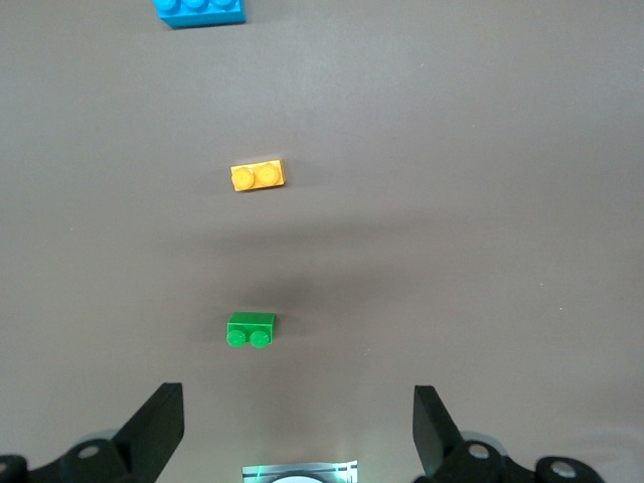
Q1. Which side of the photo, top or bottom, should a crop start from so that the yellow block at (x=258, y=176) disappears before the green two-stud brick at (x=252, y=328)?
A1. Top

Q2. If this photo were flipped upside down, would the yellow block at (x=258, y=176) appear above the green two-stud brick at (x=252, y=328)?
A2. No

